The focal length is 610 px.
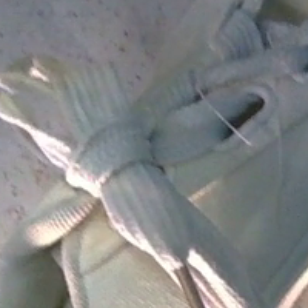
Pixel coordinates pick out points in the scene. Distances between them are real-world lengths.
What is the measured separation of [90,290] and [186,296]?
0.028 meters

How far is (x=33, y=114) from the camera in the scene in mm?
161

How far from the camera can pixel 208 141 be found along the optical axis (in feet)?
0.539

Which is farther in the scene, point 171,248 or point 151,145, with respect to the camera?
point 151,145

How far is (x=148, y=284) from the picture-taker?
6.30 inches

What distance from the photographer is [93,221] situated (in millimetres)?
162

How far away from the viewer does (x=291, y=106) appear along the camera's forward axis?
163 mm

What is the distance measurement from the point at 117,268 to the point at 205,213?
0.090 ft

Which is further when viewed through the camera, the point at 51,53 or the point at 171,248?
the point at 51,53

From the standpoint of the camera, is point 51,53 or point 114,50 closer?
point 114,50

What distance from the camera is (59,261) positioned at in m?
0.177

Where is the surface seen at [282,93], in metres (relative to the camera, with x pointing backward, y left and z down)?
(-0.164, -0.036, -0.017)

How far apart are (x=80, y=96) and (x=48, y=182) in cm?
13.5

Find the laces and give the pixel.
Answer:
(122, 162)

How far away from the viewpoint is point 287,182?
162 mm

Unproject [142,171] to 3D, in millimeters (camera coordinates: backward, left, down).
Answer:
(-151, 3, 4)

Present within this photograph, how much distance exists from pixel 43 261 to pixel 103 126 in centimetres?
4.7

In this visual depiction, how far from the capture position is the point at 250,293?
15.0cm
